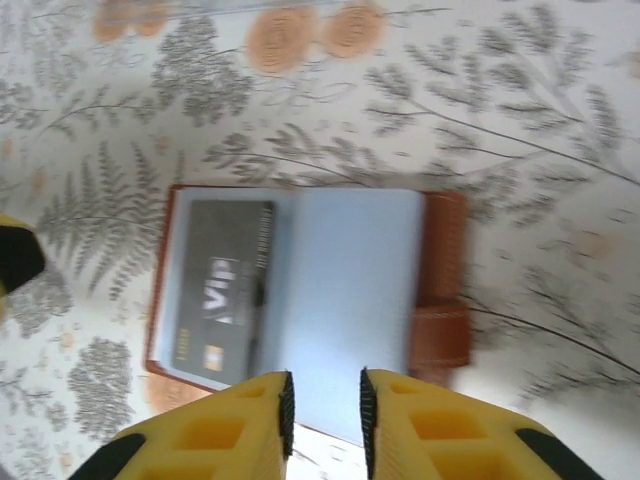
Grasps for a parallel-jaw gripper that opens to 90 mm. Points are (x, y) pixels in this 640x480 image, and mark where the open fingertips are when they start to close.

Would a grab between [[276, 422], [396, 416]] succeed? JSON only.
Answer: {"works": true}

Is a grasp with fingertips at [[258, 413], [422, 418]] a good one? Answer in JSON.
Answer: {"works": true}

